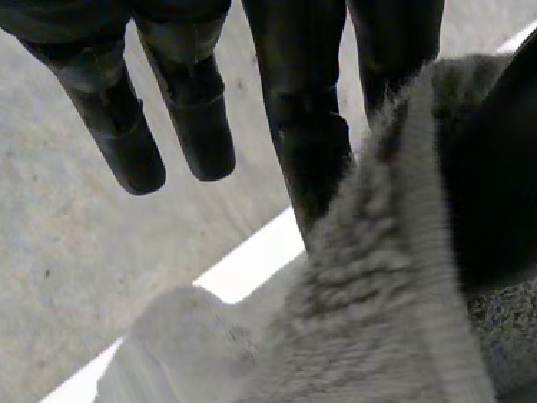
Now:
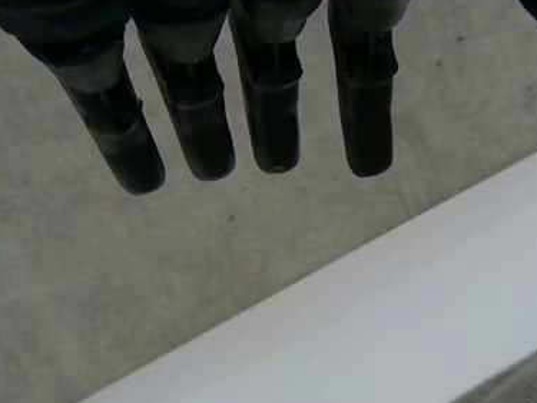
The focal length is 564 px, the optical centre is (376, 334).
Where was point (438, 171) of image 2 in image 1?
[264, 188]
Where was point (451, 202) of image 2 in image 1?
[282, 216]
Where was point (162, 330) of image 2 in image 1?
out of view
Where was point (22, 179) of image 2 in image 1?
out of view
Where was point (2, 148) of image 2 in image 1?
out of view
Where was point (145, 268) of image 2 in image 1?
out of view
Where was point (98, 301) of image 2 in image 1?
out of view
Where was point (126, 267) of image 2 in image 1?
out of view
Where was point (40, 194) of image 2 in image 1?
out of view
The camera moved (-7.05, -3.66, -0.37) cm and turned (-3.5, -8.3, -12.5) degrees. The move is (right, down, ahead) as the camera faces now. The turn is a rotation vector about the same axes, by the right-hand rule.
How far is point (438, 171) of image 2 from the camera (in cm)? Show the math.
In image 1: (264, 188)
Lens distortion: small
Corrected for the turn = (264, 188) rotated by (3.5, 8.3, 12.5) degrees = (383, 141)
Disparity in x = 383 − 438 = -55 px
Pixels from centre = 383 − 376 = 7 px
Depth = (focal length × move right − pixels from centre × move ahead) ÷ disparity = (564 × (-7.05) − 7 × (-0.37)) ÷ (-55) = (-3976.2 − (-2.59)) ÷ (-55) = -3973.61 ÷ (-55) = 72.2 cm
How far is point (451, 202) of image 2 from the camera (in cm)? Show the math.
In image 1: (282, 216)
Lens distortion: small
Corrected for the turn = (282, 216) rotated by (3.5, 8.3, 12.5) degrees = (395, 172)
Disparity in x = 395 − 451 = -56 px
Pixels from centre = 395 − 376 = 19 px
Depth = (focal length × move right − pixels from centre × move ahead) ÷ disparity = (564 × (-7.05) − 19 × (-0.37)) ÷ (-56) = (-3976.2 − (-7.03)) ÷ (-56) = -3969.17 ÷ (-56) = 70.9 cm
